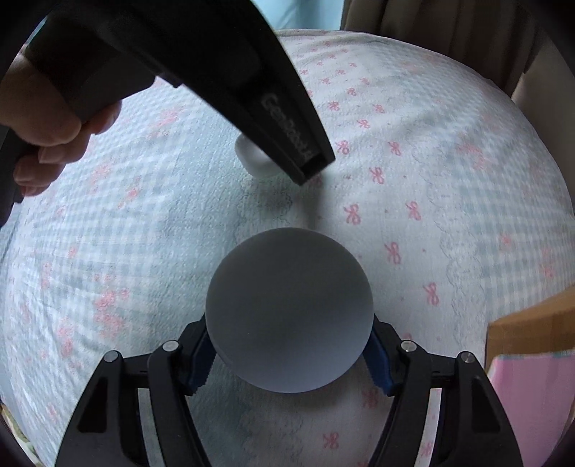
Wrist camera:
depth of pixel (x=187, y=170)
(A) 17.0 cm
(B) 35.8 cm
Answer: A
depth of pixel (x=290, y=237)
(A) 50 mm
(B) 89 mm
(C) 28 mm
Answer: B
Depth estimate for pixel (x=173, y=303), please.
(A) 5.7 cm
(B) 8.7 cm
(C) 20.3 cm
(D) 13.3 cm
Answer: D
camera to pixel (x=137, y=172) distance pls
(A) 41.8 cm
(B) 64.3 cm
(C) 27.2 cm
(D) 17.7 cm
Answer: D
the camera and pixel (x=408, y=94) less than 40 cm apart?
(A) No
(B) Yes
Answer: B
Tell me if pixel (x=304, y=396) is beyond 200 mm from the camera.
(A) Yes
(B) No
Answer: B
